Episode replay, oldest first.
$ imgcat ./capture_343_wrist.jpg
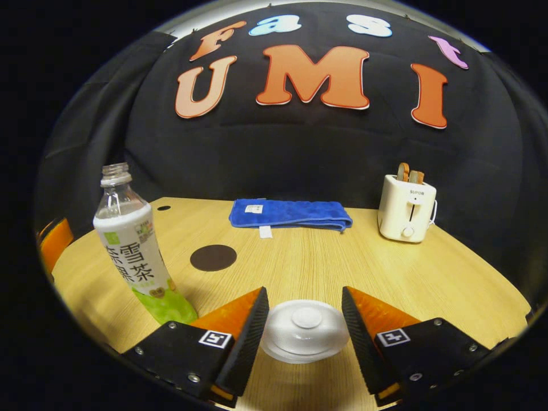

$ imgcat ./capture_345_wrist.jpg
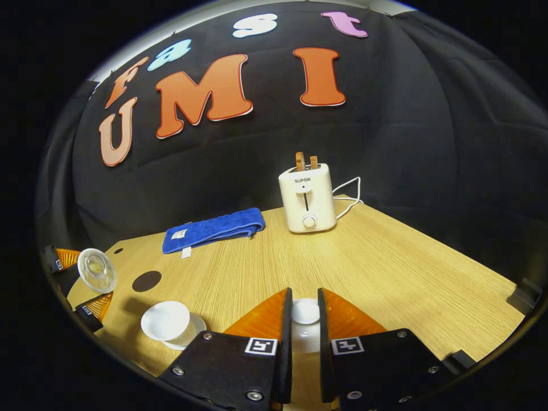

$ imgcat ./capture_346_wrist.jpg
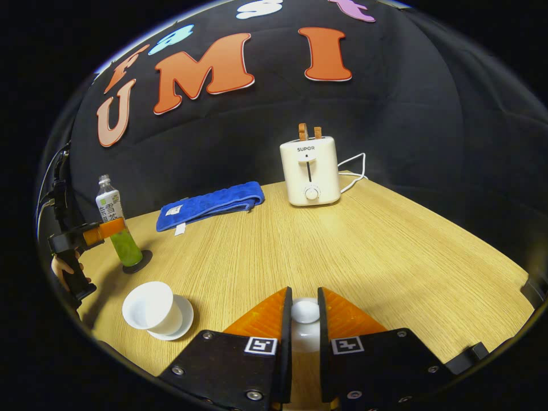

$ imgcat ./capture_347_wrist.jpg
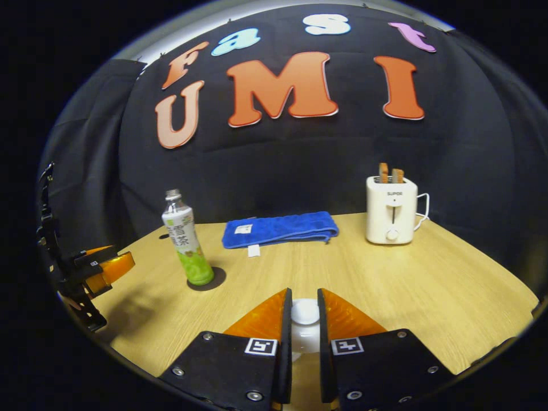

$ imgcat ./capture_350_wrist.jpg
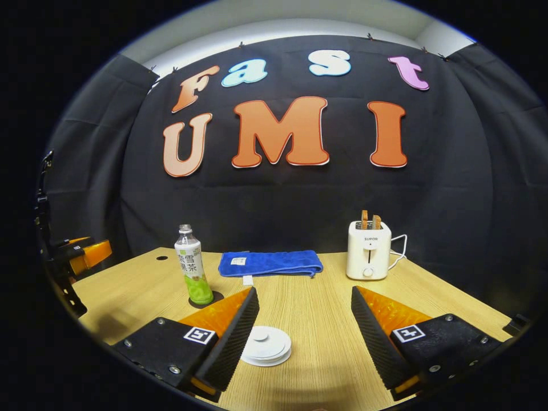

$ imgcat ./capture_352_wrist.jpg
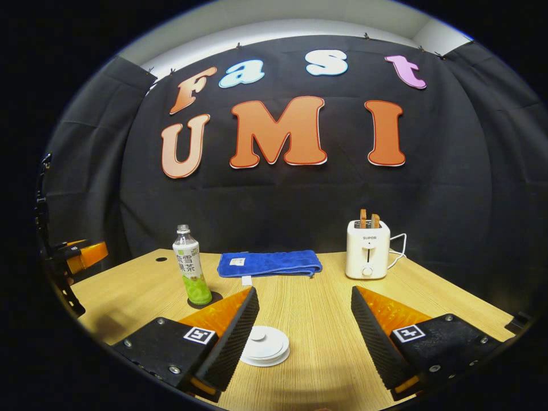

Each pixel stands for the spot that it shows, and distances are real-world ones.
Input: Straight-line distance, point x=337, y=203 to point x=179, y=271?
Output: About 706 mm
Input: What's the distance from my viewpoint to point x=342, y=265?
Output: About 623 mm
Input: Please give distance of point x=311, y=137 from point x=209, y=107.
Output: About 523 mm
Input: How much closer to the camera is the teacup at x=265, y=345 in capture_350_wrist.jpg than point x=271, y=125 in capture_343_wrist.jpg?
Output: 422 mm
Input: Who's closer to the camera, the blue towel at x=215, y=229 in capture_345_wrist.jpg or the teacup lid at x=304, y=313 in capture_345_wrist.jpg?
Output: The teacup lid
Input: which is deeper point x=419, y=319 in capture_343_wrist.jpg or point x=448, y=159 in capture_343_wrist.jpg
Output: Point x=448, y=159 in capture_343_wrist.jpg
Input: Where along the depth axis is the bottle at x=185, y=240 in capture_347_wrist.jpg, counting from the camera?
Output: About 324 mm
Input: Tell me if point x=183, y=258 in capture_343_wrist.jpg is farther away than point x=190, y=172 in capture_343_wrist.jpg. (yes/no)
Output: No
